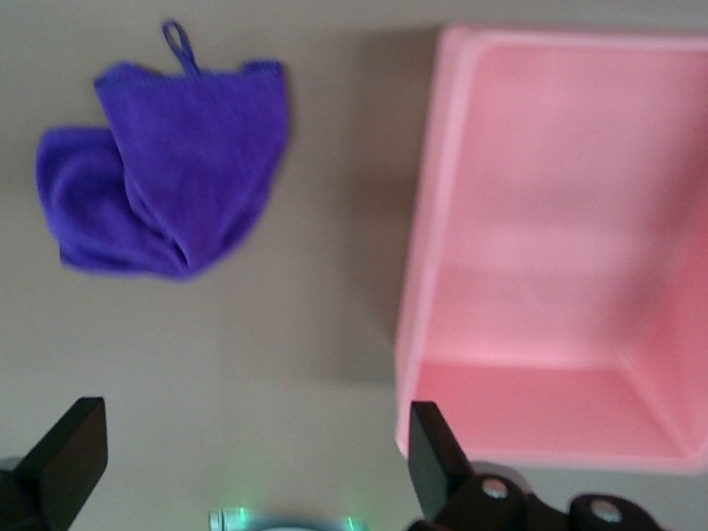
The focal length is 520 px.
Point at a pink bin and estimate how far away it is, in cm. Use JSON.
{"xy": [559, 263], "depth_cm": 42.4}
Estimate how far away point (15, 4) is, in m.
0.345
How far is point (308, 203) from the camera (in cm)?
41.2
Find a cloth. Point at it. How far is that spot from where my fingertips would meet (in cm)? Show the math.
Where the fingertips would meet: at (263, 410), depth ≈ 16.4 cm
Cloth: at (168, 169), depth ≈ 37.4 cm
Ahead = object depth − fingertip depth = 37.4 − 16.4 = 21.0 cm
Right of the fingertips ≈ -8.3 cm
Down from the fingertips ≈ -9.9 cm
Total distance = √(ahead² + right² + down²) = √(21.0² + (-8.3)² + (-9.9)²) = 24.7 cm
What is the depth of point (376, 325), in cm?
46.9
